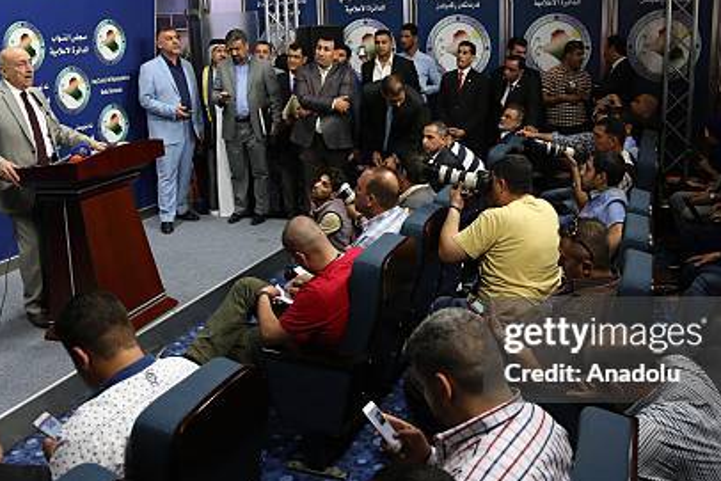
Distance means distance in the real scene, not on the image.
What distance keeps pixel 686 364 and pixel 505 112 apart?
4.25 meters

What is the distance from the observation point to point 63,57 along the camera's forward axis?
6.30m

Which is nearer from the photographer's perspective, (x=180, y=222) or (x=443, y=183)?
(x=443, y=183)

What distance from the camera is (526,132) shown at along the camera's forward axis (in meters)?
5.93

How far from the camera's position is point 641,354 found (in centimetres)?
292

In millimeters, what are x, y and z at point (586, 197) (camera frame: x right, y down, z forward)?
(1351, -255, 4675)

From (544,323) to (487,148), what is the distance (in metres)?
3.80

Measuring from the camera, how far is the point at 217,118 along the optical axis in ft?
23.5

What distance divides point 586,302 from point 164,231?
4419mm

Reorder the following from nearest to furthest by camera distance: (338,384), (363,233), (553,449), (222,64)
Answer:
(553,449), (338,384), (363,233), (222,64)

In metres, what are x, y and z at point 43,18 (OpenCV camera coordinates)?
(-2.40, -1.69, 6.06)

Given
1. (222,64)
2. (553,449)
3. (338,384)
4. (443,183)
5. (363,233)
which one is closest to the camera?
(553,449)

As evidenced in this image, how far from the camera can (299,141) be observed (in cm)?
667

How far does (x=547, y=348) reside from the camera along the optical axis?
3.19 meters

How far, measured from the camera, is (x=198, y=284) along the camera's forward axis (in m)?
5.37

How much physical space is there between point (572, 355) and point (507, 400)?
1319mm

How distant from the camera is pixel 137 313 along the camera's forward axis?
4545mm

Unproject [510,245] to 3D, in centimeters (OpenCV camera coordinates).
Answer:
(64, 2, 338)

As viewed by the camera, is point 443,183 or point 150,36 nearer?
point 443,183

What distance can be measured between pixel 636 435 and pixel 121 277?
132 inches

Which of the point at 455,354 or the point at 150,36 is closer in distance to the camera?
the point at 455,354

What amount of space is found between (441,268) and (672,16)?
4252mm

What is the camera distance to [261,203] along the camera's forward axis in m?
7.07
